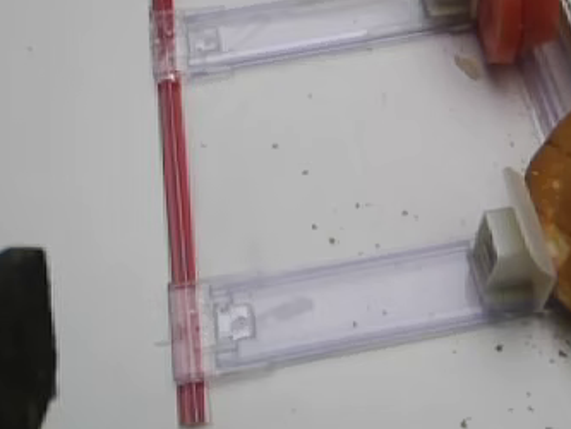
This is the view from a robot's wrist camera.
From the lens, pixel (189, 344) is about three hundred forty millimetres away.
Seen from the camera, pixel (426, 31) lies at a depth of three hundred ninety-one millimetres.
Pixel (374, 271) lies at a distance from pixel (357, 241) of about fifteen millimetres.
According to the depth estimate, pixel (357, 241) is three hundred fifty-two millimetres from the camera.
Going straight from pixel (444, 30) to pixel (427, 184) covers eighty-two millimetres.
